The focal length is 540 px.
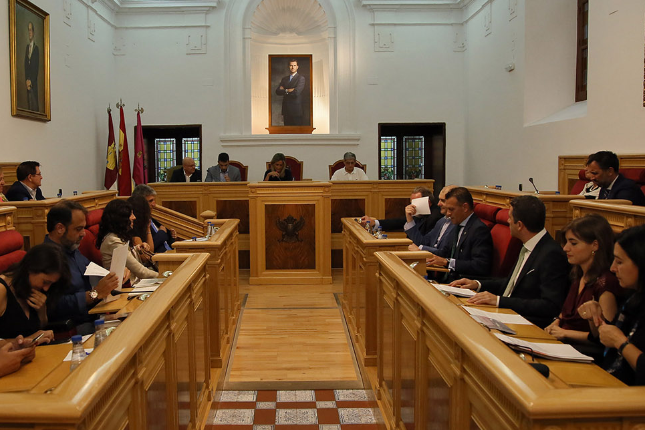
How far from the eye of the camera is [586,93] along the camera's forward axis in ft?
28.5

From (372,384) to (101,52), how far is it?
952cm

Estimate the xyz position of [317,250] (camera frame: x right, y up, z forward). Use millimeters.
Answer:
(-73, -481, 7345)

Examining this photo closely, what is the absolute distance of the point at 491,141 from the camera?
10.9 m

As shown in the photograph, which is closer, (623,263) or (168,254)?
(623,263)

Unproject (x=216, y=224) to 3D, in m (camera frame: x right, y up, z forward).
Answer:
(-1.11, -0.09, 5.58)

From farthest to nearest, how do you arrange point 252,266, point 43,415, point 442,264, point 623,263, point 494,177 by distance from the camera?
point 494,177 > point 252,266 > point 442,264 > point 623,263 > point 43,415

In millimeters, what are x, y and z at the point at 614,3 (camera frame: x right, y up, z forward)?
(3598, 2631, 6999)

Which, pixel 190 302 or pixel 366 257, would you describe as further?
pixel 366 257

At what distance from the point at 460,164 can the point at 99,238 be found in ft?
31.8

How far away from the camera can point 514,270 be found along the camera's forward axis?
11.8 feet

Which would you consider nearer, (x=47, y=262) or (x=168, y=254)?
(x=47, y=262)

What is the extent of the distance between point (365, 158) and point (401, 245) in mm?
8251

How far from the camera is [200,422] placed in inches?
127

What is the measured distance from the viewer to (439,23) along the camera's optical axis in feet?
40.2

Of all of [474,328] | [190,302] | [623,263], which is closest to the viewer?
[474,328]

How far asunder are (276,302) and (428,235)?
1991 mm

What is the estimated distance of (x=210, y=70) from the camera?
38.9 ft

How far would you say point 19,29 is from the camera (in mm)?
7174

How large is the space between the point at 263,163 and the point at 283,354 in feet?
25.4

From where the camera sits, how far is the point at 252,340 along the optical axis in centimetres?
510

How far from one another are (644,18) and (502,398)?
6.41m

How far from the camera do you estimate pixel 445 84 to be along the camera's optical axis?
488 inches
